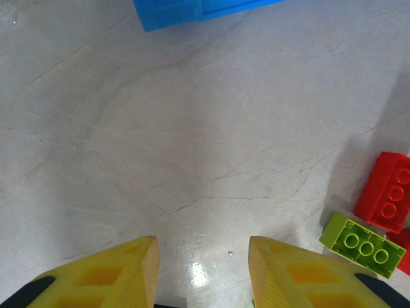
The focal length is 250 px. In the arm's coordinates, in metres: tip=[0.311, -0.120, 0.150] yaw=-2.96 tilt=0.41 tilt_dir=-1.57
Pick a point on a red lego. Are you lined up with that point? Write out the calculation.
Red lego: at (388, 199)
Going straight down, the gripper lands at: (191, 186)
Error right in the image: about 0.169 m
Error up in the image: about -0.012 m
Image right, in the arm's axes = (cos(yaw), sin(yaw)) = (cos(-2.96), sin(-2.96)) = (-0.984, -0.181)
Image up, in the arm's axes = (-sin(yaw), cos(yaw)) = (0.181, -0.984)
Move = error right * image right + error up * image up = 0.169 * (-0.984, -0.181) + (-0.012) * (0.181, -0.984) = (-0.168, -0.019) m
Goal = tip + move = (0.311, -0.120) + (-0.168, -0.019) = (0.143, -0.139) m
Length of the move = sqrt((-0.168)^2 + (-0.019)^2) = 0.169 m
Lined up (within 0.02 m)? 0.169 >= 0.02, so no
